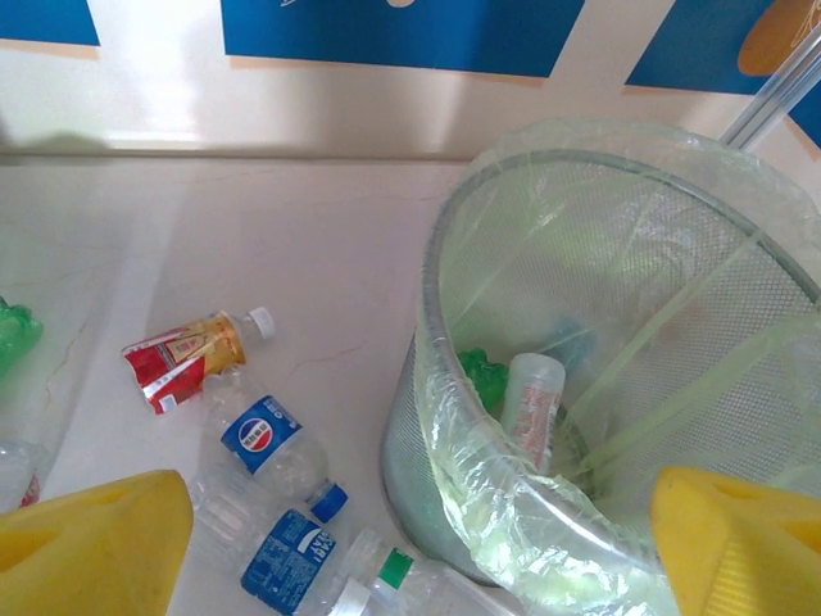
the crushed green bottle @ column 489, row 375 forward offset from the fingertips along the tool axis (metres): 0.349
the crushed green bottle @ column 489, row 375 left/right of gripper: right
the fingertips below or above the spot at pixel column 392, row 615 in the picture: above
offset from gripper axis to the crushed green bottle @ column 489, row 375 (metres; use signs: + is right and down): (0.073, 0.203)
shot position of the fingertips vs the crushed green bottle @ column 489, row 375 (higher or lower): lower
